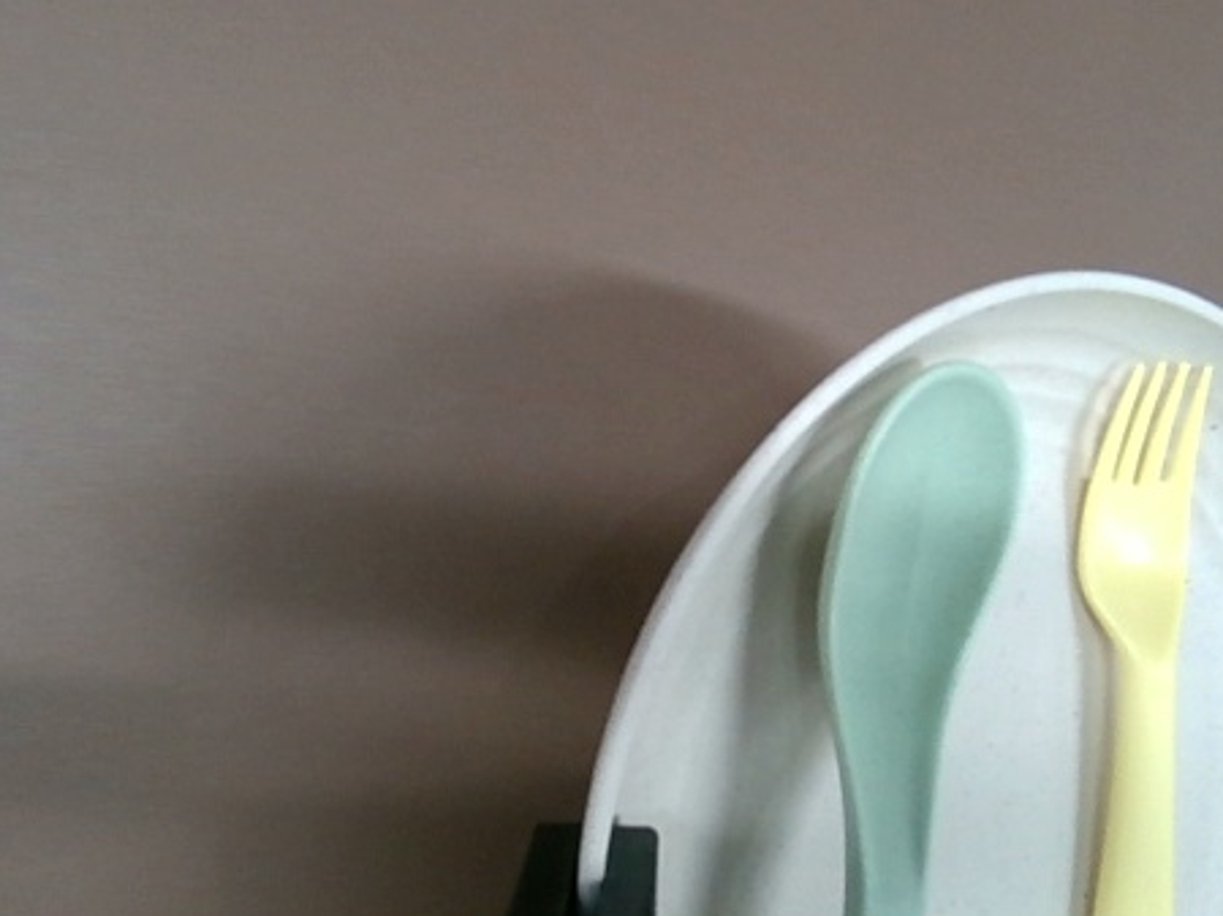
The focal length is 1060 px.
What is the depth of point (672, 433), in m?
0.251
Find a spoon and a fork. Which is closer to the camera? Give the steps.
Spoon: pixel (930, 498), depth ≈ 17.3 cm
Fork: pixel (1142, 477), depth ≈ 19.5 cm
Depths: 17.3 < 19.5
Closer: spoon
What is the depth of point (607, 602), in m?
0.248
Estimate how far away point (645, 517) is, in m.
0.250
